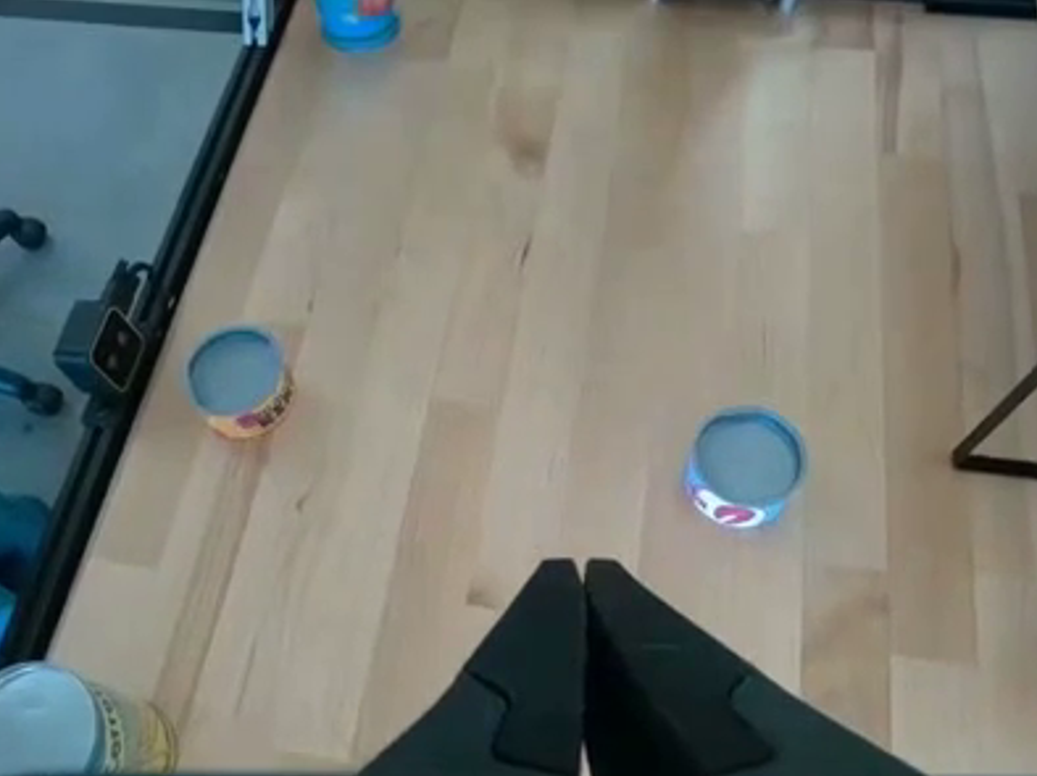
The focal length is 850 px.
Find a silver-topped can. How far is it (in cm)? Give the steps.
Pixel: (743, 472)
Endpoints: (710, 519), (778, 413)
Apparent size = √((778 − 710)² + (519 − 413)²) = 126 px
Actual size ≈ 7.5 cm
Depth = focal length × actual size ÷ apparent size = 850 × 7.5 ÷ 126 = 50.6 cm
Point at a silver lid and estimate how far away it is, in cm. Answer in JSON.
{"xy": [25, 727], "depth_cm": 37.8}
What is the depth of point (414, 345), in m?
0.567
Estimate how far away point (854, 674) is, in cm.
46.2
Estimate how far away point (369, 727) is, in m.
0.465
